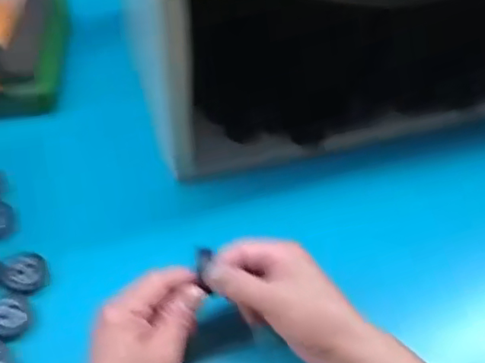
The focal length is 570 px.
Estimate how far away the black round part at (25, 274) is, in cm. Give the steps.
Edge pixels: (2, 274), (49, 274)
Actual size ≈ 3.9 cm
Apparent size = 49 - 2 = 47 px
Distance = focal length * actual size / apparent size = 570 * 3.9 / 47 = 47.3 cm
